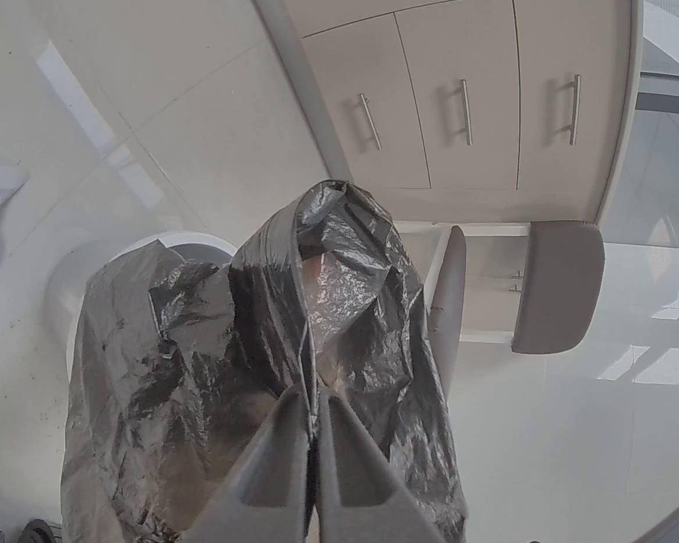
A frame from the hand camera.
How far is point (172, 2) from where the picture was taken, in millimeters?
363 mm
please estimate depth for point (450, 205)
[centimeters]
80.6 cm
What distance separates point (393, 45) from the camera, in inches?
19.8 in
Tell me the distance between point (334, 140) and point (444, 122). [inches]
13.1 in
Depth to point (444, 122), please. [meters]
0.613 m
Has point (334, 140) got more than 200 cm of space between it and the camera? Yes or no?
No
